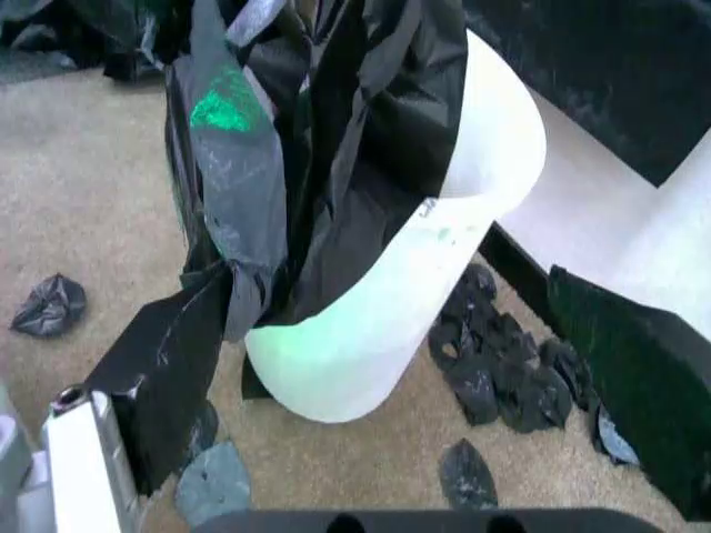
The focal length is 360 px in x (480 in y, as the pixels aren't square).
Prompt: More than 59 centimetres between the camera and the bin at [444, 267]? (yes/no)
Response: No.

